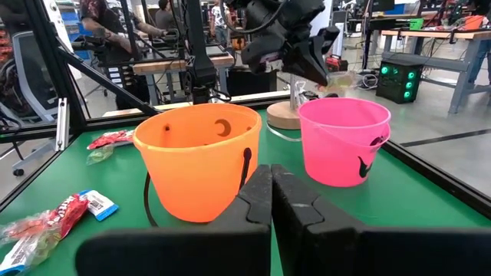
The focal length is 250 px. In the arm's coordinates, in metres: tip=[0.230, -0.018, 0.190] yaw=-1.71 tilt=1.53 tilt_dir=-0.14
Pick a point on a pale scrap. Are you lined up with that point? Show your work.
Pale scrap: at (336, 79)
Where the gripper would land if lowered straight down: below the picture
Error right in the picture ≈ 0.136 m
Error up in the picture ≈ 0.312 m
Picture right, in the arm's axes = (cos(yaw), sin(yaw)) = (cos(-1.71), sin(-1.71)) = (-0.139, -0.990)
Picture up, in the arm's axes = (-sin(yaw), cos(yaw)) = (0.990, -0.139)
Move = error right · picture right + error up · picture up = 0.136 · (-0.139, -0.990) + 0.312 · (0.990, -0.139) = (0.290, -0.178) m
Goal = tip + move = (0.230, -0.018) + (0.290, -0.178) = (0.520, -0.196) m
Distance to move = √(0.290² + (-0.178)²) = 0.340 m
Lined up (within 0.02 m)? 0.340 ≥ 0.02, so no
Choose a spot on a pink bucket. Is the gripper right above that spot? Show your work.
Pink bucket: at (342, 141)
Where the gripper would land if lowered straight down: below the picture
Error right in the picture ≈ 0.126 m
Error up in the picture ≈ 0.239 m
Picture right, in the arm's axes = (cos(yaw), sin(yaw)) = (cos(-1.71), sin(-1.71)) = (-0.139, -0.990)
Picture up, in the arm's axes = (-sin(yaw), cos(yaw)) = (0.990, -0.139)
Move = error right · picture right + error up · picture up = 0.126 · (-0.139, -0.990) + 0.239 · (0.990, -0.139) = (0.219, -0.158) m
Goal = tip + move = (0.230, -0.018) + (0.219, -0.158) = (0.449, -0.176) m
Distance to move = √(0.219² + (-0.158)²) = 0.270 m
Lined up (within 0.02 m)? 0.270 ≥ 0.02, so no
